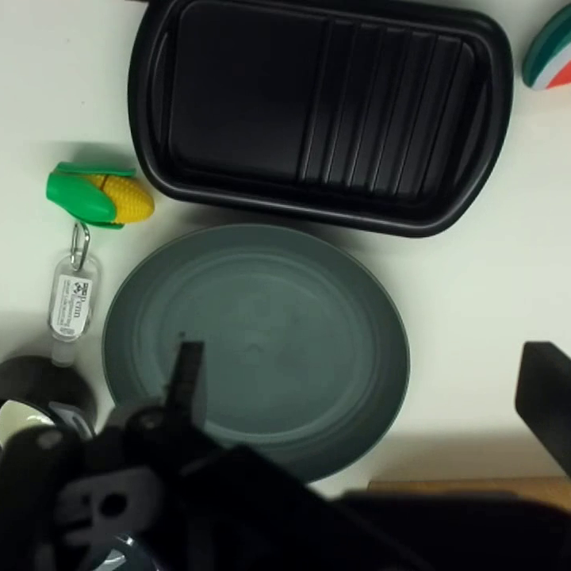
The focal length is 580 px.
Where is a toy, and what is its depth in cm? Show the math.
Pixel: (98, 193)
Edge pixels: (47, 190), (153, 202)
Apparent size = √((153 - 47)² + (202 - 190)²) = 107 px
True size ≈ 7.8 cm
Distance = focal length × true size / apparent size = 580 × 7.8 / 107 = 42.3 cm
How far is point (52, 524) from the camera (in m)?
0.091
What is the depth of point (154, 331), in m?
0.505
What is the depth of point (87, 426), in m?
0.469
